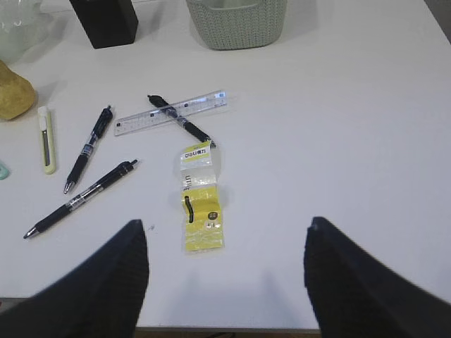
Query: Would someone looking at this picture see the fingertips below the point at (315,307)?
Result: no
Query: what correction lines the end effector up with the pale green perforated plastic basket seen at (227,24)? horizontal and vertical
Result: 1.5 centimeters to the right, 3.8 centimeters up
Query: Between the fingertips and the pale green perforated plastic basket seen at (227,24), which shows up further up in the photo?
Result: the pale green perforated plastic basket seen at (227,24)
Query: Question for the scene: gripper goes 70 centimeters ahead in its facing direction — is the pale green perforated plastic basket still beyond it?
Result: no
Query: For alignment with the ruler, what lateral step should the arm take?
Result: 10.2 centimeters to the left
